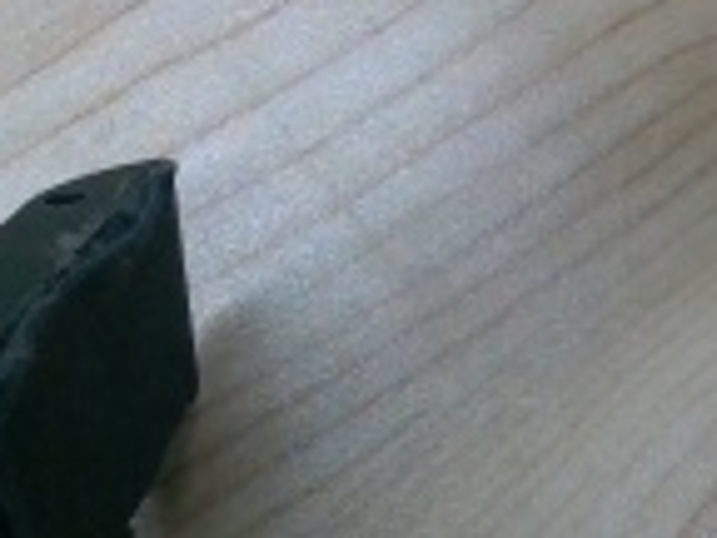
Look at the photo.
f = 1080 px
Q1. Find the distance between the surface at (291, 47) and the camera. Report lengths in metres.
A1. 0.118

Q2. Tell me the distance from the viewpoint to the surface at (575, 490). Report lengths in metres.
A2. 0.097

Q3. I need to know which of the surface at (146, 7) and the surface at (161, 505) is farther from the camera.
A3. surface at (146, 7)

